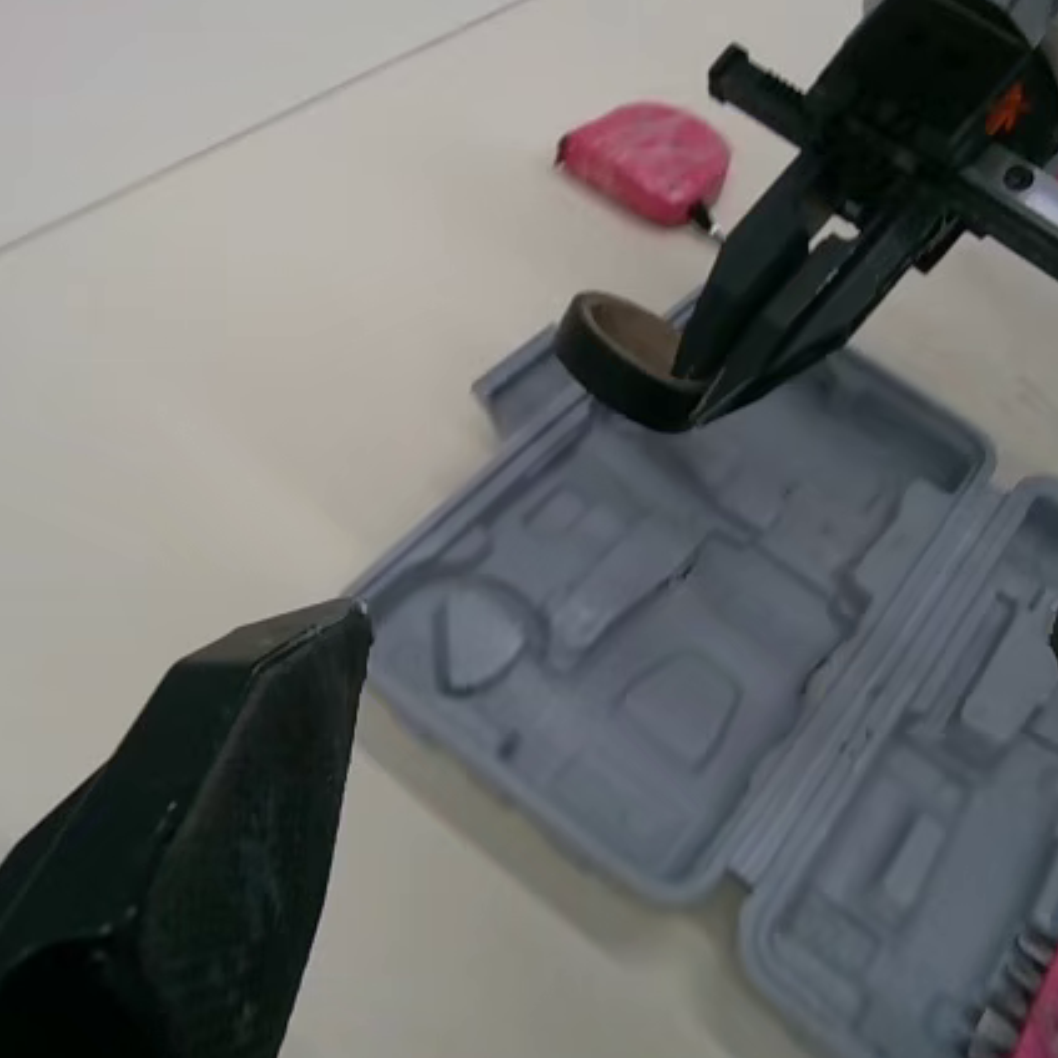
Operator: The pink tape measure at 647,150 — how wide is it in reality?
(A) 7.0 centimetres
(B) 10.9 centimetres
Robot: (A)
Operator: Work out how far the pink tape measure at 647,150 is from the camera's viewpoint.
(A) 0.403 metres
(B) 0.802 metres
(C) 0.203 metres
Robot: (A)
